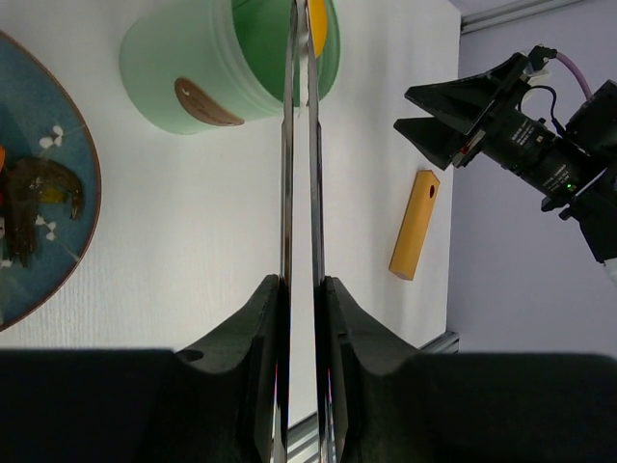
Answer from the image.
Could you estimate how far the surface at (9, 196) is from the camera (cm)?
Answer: 24.9 centimetres
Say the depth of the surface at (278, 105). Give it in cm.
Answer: 23.4 centimetres
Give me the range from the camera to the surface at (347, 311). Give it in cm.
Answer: 10.4 centimetres
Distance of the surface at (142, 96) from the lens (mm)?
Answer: 305 millimetres
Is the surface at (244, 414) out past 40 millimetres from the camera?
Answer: yes
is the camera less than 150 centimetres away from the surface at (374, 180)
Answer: yes
